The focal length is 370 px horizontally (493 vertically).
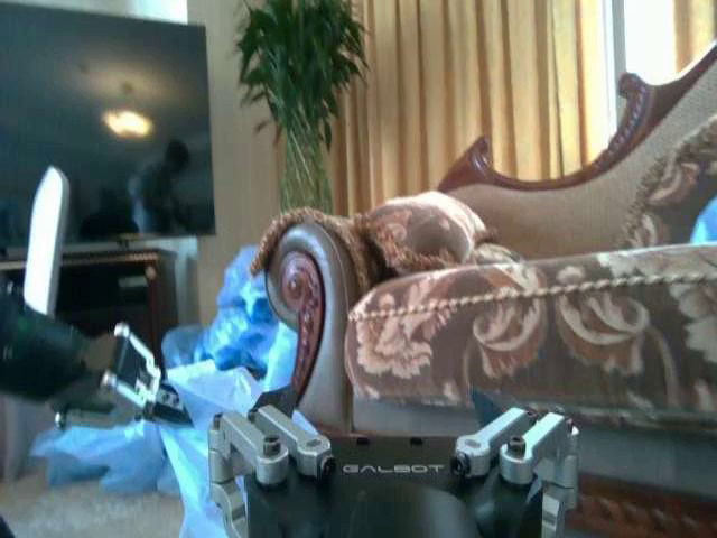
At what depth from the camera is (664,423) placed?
564 mm

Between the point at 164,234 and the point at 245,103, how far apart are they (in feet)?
2.46

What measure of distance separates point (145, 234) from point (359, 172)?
4.666ft

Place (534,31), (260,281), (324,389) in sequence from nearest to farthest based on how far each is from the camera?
1. (324,389)
2. (260,281)
3. (534,31)

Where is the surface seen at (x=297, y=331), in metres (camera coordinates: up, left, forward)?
(-0.118, 0.188, 1.053)

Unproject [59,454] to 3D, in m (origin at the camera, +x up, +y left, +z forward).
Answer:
(-0.413, 0.937, 1.121)

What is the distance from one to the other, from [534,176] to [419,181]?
2.368 ft

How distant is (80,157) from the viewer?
6.269 feet

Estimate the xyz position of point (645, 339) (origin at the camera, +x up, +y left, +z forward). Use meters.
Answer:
(-0.075, -0.454, 0.580)

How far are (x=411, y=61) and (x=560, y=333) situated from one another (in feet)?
7.03

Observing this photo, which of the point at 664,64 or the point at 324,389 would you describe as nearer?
the point at 324,389

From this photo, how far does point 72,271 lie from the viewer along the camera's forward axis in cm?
175.4

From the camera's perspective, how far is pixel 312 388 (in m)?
1.02

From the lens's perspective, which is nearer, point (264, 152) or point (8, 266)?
point (8, 266)

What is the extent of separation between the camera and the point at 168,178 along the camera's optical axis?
2128 millimetres

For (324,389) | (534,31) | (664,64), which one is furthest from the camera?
(534,31)

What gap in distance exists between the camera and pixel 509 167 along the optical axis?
85.52 inches

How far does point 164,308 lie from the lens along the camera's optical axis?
6.698ft

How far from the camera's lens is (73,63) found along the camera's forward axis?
188.3 cm

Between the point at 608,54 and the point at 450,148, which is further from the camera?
the point at 450,148

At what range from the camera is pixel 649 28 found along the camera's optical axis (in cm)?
179.8

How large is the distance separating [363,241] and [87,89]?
1837 millimetres

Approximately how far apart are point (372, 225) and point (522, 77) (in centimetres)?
156.4
